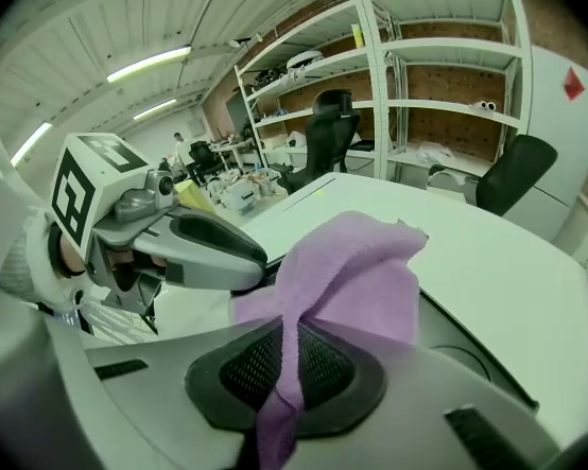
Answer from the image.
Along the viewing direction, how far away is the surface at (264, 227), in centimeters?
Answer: The distance between the lens and the surface at (264, 227) is 36.6cm.
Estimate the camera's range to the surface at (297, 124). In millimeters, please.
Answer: In this image, the depth of the surface at (297, 124) is roughly 2329mm.
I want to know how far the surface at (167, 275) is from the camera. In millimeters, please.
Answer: Along the camera's viewing axis, the surface at (167, 275) is 97mm out.
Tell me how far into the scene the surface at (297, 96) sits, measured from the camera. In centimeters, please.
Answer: From the lens, the surface at (297, 96) is about 198.7cm away.
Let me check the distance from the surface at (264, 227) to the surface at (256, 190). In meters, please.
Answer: Measured point to point, the surface at (264, 227) and the surface at (256, 190) are 1.886m apart.
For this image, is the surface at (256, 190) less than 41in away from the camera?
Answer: nope
